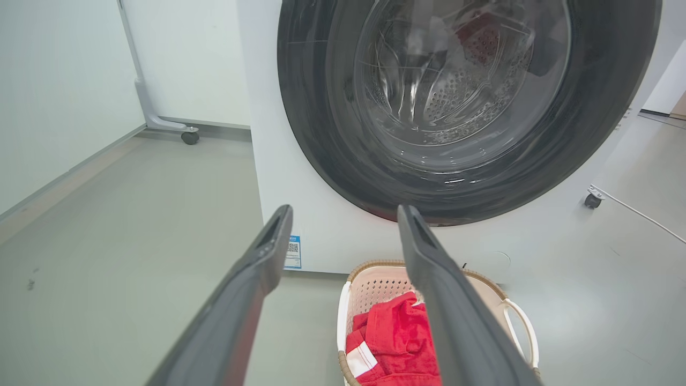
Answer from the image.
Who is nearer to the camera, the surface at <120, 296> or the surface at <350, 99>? surface at <350, 99>
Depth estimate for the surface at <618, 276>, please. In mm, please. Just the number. 759
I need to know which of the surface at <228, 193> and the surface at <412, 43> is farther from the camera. surface at <228, 193>
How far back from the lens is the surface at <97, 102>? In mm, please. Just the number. 853
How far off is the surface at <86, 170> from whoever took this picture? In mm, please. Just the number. 920
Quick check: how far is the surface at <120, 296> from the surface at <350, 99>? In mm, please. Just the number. 658
